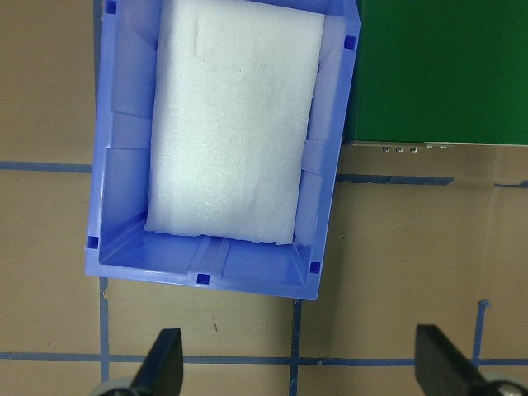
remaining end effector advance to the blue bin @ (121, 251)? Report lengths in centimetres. 19.7 centimetres
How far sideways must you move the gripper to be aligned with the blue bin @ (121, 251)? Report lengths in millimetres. left by 149 millimetres
